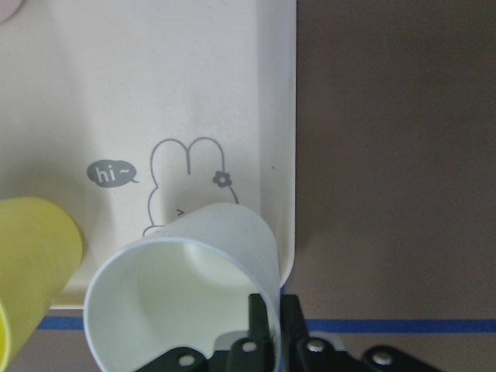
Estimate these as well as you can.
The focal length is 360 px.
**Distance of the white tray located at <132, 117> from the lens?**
From the lens, the white tray located at <132, 117> is about 19.7 centimeters away.

